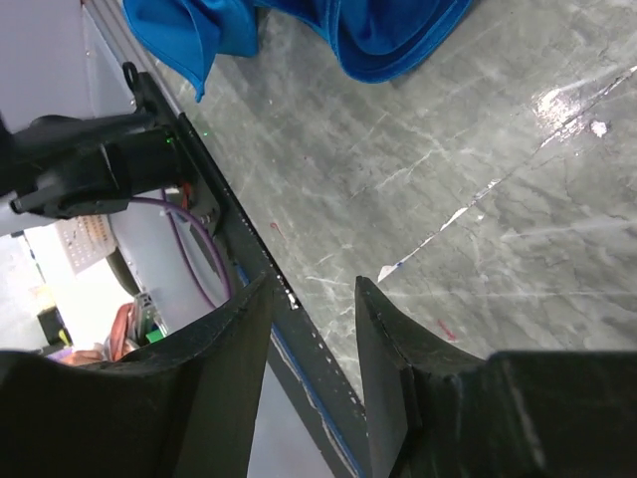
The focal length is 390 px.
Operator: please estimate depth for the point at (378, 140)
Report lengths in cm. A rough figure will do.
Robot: about 22 cm
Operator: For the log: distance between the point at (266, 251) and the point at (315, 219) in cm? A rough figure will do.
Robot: about 9 cm
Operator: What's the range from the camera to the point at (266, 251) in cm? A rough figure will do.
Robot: about 37 cm
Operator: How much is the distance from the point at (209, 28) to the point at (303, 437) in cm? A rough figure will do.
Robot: about 40 cm
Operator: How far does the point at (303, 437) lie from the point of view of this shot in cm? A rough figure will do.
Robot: about 43 cm
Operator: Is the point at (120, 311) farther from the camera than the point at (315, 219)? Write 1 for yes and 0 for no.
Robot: 1
